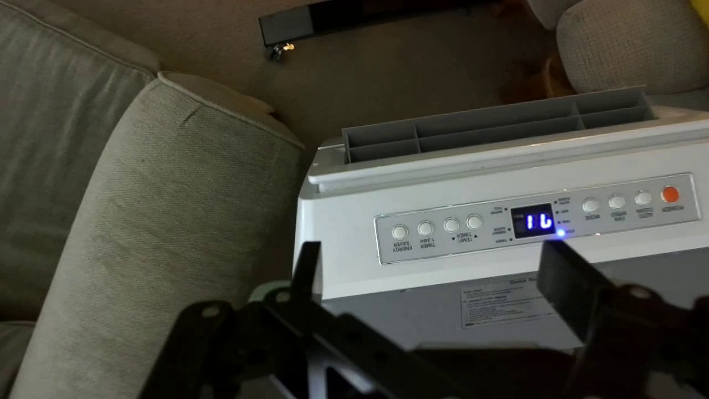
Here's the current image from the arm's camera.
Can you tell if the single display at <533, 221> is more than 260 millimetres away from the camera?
yes
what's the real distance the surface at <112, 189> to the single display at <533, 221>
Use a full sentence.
The segment joining the surface at <112, 189> and the single display at <533, 221> has a length of 517 millimetres.
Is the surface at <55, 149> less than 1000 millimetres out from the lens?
yes
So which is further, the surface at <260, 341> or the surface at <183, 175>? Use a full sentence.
Comparing how far the surface at <260, 341> and the surface at <183, 175> are from the camera, the farther is the surface at <183, 175>.
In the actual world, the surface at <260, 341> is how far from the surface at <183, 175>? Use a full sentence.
The surface at <183, 175> lies at a distance from the surface at <260, 341> of about 457 millimetres.
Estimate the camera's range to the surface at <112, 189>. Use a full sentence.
The surface at <112, 189> lies at roughly 540 millimetres from the camera.
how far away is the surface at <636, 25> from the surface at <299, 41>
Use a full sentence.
A straight line from the surface at <299, 41> to the surface at <636, 25> would be 817 millimetres long.
